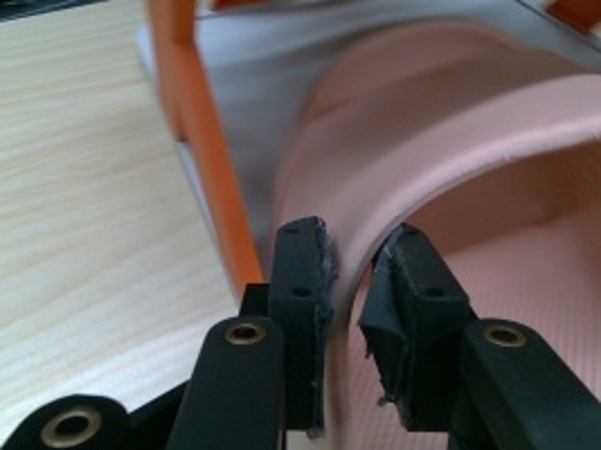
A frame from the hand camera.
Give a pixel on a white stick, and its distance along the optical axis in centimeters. I can't find the white stick in this picture.
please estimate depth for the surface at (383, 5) Looking through the camera, the surface at (383, 5) is about 31.3 cm away.
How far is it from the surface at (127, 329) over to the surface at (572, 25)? The Euclidean distance from the surface at (127, 329) to the surface at (572, 25) measures 29.2 cm.
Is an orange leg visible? Yes
